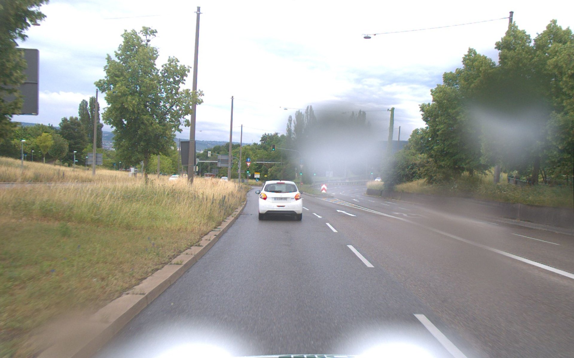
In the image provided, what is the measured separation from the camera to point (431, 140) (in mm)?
37266

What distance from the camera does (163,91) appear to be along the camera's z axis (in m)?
24.7

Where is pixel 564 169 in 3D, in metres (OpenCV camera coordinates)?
(14.14, -0.36, 25.00)

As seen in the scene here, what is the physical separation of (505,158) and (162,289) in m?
25.5

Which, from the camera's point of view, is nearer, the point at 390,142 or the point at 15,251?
the point at 15,251

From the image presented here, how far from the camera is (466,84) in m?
34.0

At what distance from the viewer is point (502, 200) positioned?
90.9 feet

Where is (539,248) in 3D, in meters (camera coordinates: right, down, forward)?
(6.58, 1.83, 12.83)

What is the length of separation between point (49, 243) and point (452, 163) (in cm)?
3175

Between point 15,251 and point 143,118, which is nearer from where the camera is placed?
point 15,251

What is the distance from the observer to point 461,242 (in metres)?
12.8

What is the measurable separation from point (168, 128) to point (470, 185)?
20.6m

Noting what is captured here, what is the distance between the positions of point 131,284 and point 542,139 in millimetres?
23791

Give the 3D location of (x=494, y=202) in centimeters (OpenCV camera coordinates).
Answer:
(1182, 146, 2809)

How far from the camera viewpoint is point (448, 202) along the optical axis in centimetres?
3576

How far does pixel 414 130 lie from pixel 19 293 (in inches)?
1428

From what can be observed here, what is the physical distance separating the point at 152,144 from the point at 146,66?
367 centimetres

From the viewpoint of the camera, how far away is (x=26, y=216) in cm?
1155

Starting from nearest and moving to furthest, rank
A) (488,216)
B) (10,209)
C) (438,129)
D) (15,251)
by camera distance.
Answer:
(15,251) < (10,209) < (488,216) < (438,129)

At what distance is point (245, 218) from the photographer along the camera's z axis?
61.9 feet

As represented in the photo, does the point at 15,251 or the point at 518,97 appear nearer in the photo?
the point at 15,251

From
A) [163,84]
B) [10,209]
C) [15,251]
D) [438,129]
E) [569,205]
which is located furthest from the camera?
[438,129]

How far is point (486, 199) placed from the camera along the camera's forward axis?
98.1 ft
